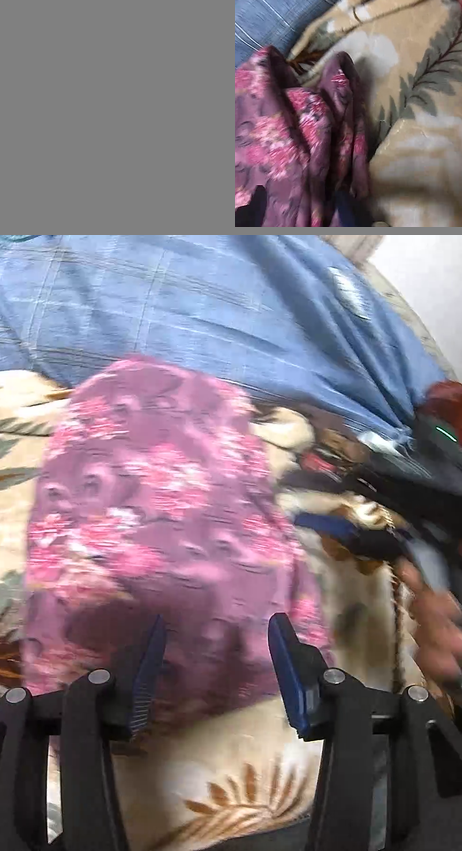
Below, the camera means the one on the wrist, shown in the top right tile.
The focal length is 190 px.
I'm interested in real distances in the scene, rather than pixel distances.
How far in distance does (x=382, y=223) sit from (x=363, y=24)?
0.203 meters

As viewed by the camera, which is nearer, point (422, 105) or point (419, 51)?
point (422, 105)

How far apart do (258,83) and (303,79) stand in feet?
0.398

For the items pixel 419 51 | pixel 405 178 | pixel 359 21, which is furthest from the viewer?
pixel 359 21

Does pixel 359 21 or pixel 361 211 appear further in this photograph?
pixel 359 21

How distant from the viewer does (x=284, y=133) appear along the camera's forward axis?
0.444 feet

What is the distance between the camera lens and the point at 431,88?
0.139 meters

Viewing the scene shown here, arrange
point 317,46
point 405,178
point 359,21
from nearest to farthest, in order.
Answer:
point 405,178 → point 359,21 → point 317,46

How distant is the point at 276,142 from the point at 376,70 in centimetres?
11.7

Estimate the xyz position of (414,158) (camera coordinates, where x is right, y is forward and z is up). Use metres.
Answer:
(0.048, 0.128, -0.029)

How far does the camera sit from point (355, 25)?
0.713 ft

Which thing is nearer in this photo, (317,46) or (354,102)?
(354,102)

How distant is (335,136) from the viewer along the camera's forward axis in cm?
13.7

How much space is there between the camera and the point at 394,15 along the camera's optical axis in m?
0.191

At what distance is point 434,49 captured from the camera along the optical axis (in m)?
0.156

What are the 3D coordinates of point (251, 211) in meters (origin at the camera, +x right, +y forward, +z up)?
(-0.047, 0.078, -0.050)

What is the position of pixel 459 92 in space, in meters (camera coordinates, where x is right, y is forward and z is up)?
(0.088, 0.131, 0.019)

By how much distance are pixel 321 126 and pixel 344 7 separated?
0.176 metres

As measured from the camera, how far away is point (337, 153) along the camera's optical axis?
0.434 feet

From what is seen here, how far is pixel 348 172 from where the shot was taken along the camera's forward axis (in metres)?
0.133

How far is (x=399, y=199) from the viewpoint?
4.85 inches

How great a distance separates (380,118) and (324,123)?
0.176ft

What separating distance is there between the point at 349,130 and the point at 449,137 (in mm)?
74
